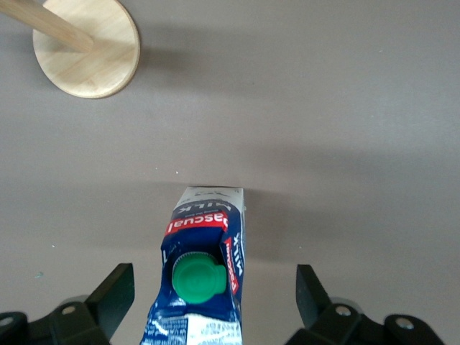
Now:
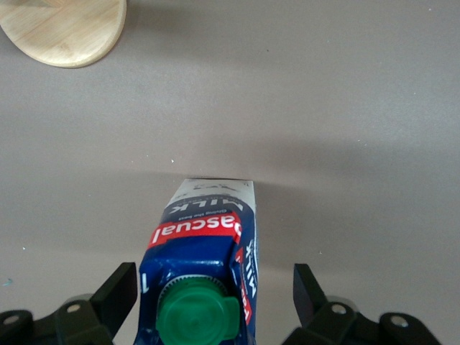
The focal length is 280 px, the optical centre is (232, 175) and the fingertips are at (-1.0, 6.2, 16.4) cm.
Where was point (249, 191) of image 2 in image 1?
[239, 196]
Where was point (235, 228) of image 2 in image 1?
[223, 221]
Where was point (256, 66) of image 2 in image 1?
[245, 95]
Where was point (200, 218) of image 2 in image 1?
[200, 215]
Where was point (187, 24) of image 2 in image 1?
[188, 63]
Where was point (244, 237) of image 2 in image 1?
[231, 229]
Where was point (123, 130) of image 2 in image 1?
[137, 147]
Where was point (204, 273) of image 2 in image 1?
[203, 250]
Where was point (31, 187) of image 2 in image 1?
[60, 195]
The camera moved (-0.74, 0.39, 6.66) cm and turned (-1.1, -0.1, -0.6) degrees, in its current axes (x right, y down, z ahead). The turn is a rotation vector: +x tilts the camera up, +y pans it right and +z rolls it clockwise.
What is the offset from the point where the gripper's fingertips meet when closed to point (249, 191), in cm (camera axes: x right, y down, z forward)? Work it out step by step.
In image 1: (239, 196)
Lens distortion: small, but the shift is too small to rely on once the turn is undone
Depth by eye ≈ 27.7 cm
Right of the camera = (x - centre x) × depth / focal length = (249 - 232) × 27.7 / 280 = 1.7 cm
Down from the camera = (y - centre y) × depth / focal length = (191 - 175) × 27.7 / 280 = 1.6 cm
From the fingertips = (right, down, depth) - fingertips = (1.7, 1.6, 27.7) - (-1.0, 6.2, 16.4) = (2.7, -4.6, 11.3) cm
Between the fingers? no
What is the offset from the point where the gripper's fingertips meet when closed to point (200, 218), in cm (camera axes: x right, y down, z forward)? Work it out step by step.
In image 1: (200, 215)
Lens distortion: small
Without the rotation = (200, 215) rotated by (1.1, 0.1, 0.6) degrees = (200, 209)
Shift in y = 209 - 218 = -9 px, too small to triangulate
Depth by eye ≈ 15.7 cm
Right of the camera = (x - centre x) × depth / focal length = (200 - 232) × 15.7 / 280 = -1.8 cm
Down from the camera = (y - centre y) × depth / focal length = (218 - 175) × 15.7 / 280 = 2.4 cm
From the fingertips = (right, down, depth) - fingertips = (-1.8, 2.4, 15.7) - (-1.0, 6.2, 16.4) = (-0.8, -3.8, -0.7) cm
Between the fingers? no
